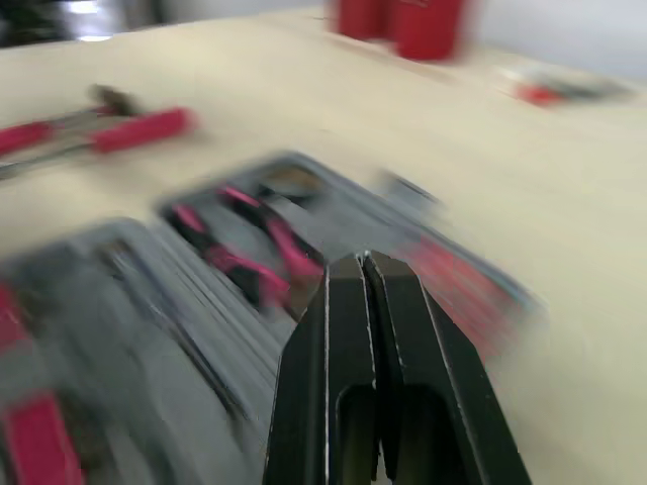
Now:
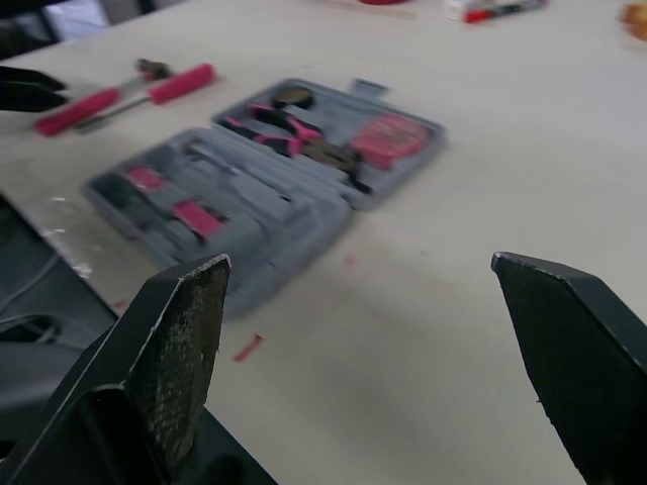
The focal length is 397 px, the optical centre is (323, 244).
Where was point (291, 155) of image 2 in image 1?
[265, 305]
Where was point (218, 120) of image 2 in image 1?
[164, 211]
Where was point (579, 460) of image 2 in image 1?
on the gripper
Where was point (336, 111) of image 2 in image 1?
[350, 218]
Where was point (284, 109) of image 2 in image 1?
[272, 204]
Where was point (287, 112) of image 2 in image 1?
[275, 211]
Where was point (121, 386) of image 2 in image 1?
on the gripper
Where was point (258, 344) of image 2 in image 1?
out of view
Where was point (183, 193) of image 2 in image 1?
[48, 368]
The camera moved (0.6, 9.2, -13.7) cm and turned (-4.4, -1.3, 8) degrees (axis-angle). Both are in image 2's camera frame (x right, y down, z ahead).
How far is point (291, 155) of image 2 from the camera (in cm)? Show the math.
In image 1: (265, 305)
Lens distortion: small
Corrected for the turn = (265, 305) rotated by (4.4, 1.3, -8) degrees = (281, 281)
Shift in y = 281 - 155 = 126 px
Pixels from centre = 281 - 244 = 37 px
Depth = (focal length * move down - pixels from centre * move ahead) / shift = (397 * 9.2 - 37 * (-13.7)) / 126 = (3652.4 - (-506.9)) / 126 = 4159.3 / 126 = 33.0 cm
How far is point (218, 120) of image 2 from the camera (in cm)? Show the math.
In image 1: (164, 211)
Lens distortion: small
Corrected for the turn = (164, 211) rotated by (4.4, 1.3, -8) degrees = (168, 202)
Shift in y = 202 - 120 = 82 px
Pixels from centre = 202 - 244 = -42 px
Depth = (focal length * move down - pixels from centre * move ahead) / shift = (397 * 9.2 - (-42) * (-13.7)) / 82 = (3652.4 - 575.4) / 82 = 3077 / 82 = 37.5 cm
